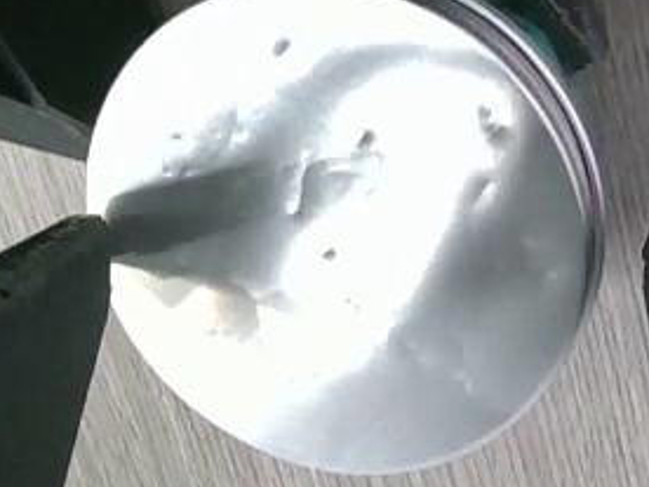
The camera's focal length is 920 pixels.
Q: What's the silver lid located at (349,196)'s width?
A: 0.080 m.
